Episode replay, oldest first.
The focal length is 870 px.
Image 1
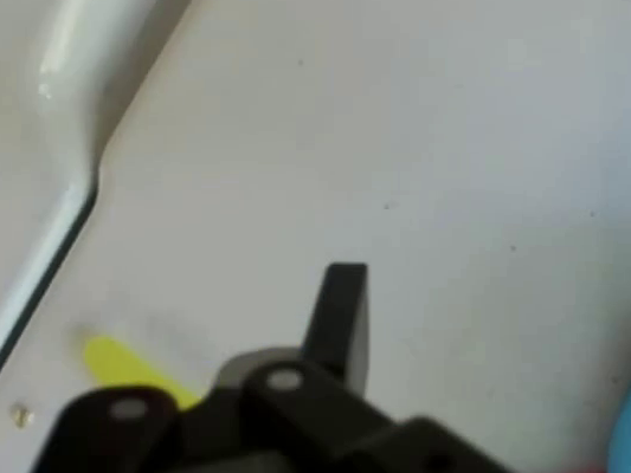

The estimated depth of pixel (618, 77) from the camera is 237 millimetres.
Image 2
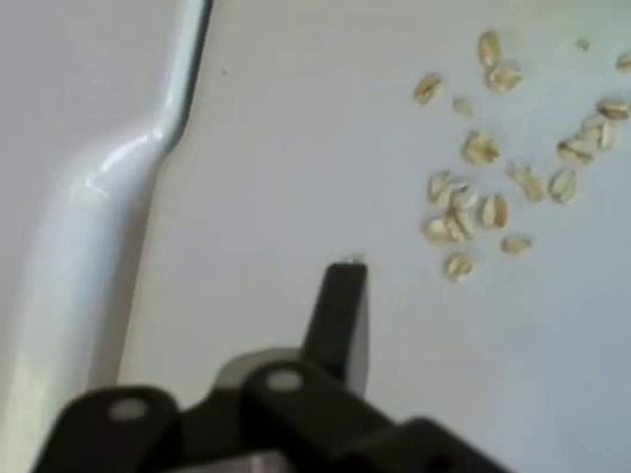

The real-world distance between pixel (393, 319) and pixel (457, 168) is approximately 45 millimetres.
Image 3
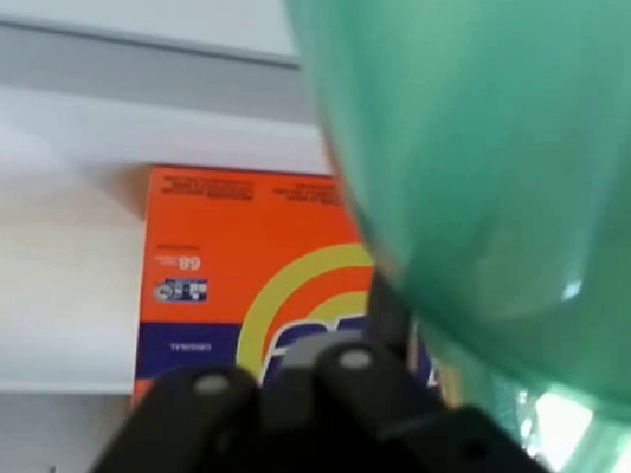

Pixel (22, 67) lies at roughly 415 millimetres from the camera.
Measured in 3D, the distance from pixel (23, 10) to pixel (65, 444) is 1057 millimetres.
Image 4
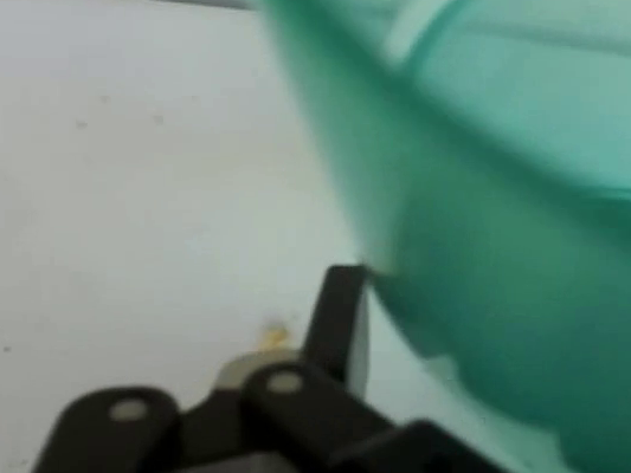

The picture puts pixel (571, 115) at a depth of 188 millimetres.
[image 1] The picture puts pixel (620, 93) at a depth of 238 millimetres.
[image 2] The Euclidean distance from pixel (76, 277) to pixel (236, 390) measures 152 millimetres.
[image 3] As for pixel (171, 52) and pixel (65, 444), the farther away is pixel (65, 444).
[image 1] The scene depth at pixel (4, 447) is 285 millimetres.
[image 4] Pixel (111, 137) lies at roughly 211 millimetres from the camera.
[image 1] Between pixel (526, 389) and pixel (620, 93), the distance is 95 millimetres.
